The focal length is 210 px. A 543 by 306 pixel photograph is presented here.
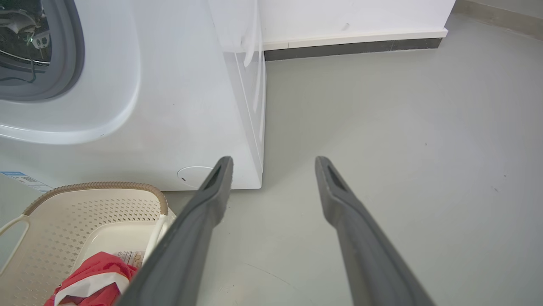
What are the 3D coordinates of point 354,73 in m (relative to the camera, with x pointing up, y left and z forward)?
(0.273, -0.302, 0.741)

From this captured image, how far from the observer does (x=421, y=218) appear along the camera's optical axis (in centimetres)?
44.1

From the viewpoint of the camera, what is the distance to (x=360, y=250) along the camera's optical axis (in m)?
0.07

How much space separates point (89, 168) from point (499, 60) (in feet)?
4.22

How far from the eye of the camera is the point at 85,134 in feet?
1.13

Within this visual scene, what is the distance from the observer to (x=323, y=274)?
40.4cm

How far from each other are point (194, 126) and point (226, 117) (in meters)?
0.06

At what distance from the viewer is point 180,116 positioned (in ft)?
0.97

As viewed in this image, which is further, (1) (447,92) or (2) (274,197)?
(1) (447,92)

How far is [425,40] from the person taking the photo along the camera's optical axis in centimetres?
75.4

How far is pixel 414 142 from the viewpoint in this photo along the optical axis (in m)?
0.55

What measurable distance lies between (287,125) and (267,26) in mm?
394

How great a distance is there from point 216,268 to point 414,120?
2.114 ft

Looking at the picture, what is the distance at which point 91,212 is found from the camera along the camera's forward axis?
0.45 metres

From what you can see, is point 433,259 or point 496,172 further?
point 496,172

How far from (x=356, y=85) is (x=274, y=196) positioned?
0.48 metres

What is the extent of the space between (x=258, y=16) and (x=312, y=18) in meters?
0.21

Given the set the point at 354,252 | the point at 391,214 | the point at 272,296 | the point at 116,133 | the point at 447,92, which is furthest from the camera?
the point at 447,92

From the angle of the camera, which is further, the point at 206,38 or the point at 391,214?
the point at 391,214

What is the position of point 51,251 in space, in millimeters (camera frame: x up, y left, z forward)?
(-209, 451, 403)

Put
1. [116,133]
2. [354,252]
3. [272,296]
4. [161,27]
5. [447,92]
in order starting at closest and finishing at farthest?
[354,252] → [161,27] → [116,133] → [272,296] → [447,92]

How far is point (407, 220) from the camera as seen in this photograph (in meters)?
0.44

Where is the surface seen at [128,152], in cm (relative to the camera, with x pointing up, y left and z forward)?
(-0.4, 25.2, 36.7)
